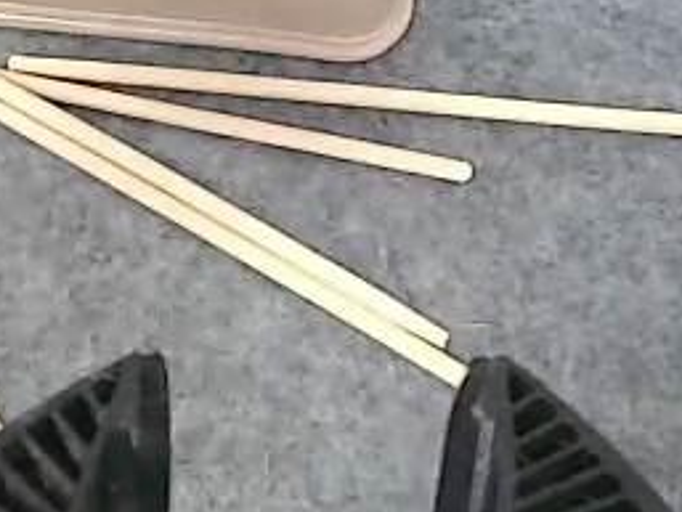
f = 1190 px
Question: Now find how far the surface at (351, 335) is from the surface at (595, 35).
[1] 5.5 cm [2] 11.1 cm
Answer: 2

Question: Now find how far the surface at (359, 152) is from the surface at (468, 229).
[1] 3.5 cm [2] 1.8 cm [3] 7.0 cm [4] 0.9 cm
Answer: 1

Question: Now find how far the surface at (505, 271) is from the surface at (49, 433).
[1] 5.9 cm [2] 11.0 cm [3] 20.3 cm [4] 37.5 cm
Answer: 3

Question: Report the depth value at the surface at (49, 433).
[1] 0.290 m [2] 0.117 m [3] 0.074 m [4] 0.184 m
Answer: 2

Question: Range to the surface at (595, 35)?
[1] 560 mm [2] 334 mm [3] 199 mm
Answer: 2

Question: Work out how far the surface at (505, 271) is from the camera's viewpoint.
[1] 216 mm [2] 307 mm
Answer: 2

